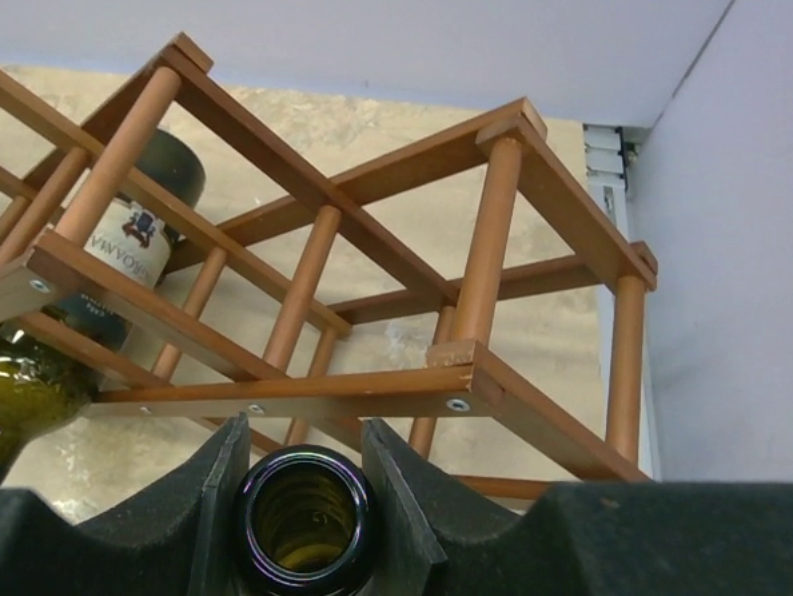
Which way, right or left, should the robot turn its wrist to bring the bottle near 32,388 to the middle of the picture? left
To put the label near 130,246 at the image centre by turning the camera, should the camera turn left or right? left
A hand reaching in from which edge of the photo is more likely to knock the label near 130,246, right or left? left
